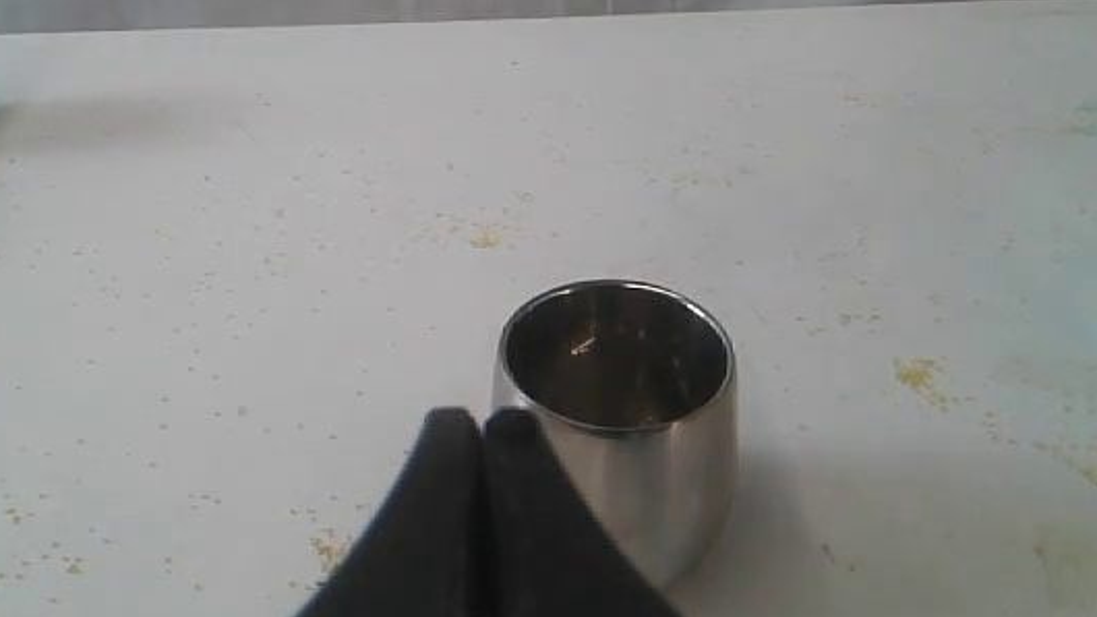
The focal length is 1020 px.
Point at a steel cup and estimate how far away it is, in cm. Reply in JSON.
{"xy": [619, 442], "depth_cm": 26.9}
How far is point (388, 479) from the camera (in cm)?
34.8
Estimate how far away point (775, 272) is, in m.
0.44
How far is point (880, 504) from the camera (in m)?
0.33
